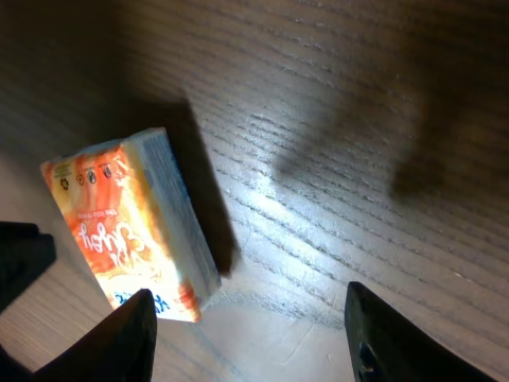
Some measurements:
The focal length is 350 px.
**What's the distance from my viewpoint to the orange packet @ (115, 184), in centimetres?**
11.8 cm.

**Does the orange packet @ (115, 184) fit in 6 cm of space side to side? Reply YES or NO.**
YES.

